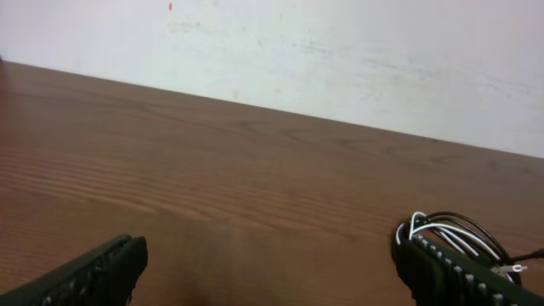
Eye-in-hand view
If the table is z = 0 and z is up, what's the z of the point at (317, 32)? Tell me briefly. It's 17.3cm up.
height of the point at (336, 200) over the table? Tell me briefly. Its height is 0.0cm.
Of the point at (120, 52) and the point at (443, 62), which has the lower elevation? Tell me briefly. The point at (120, 52) is lower.
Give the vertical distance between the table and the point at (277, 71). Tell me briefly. Its height is 8.5cm.
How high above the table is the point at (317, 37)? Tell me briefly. Its height is 16.5cm.
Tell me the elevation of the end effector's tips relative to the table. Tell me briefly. The drop is 16.6cm.
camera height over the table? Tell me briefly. It's 24.4cm up.
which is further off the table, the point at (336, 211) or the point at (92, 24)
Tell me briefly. It's the point at (92, 24).
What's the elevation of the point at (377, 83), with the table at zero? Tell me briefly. It's 9.9cm up.
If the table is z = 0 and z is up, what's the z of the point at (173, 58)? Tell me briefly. It's 7.1cm up.
